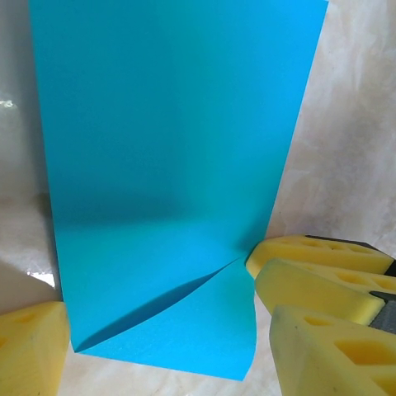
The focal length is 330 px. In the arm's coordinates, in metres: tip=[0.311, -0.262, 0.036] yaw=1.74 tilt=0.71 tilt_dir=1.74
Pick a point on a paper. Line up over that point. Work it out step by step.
Paper: at (173, 165)
Spot straight below the gripper: (132, 284)
Error right in the image ≈ 0.018 m
Error up in the image ≈ 0.038 m
Image right, in the arm's axes = (cos(yaw), sin(yaw)) = (cos(1.74), sin(1.74)) = (-0.168, 0.986)
Image up, in the arm's axes = (-sin(yaw), cos(yaw)) = (-0.986, -0.168)
Move = error right × image right + error up × image up = 0.018 × (-0.168, 0.986) + 0.038 × (-0.986, -0.168) = (-0.040, 0.011) m
Target = tip + move = (0.311, -0.262) + (-0.040, 0.011) = (0.271, -0.251) m
Distance to move = √((-0.040)² + 0.011²) = 0.041 m
Lined up to begin with (within 0.02 m)? 0.041 ≥ 0.02, so no
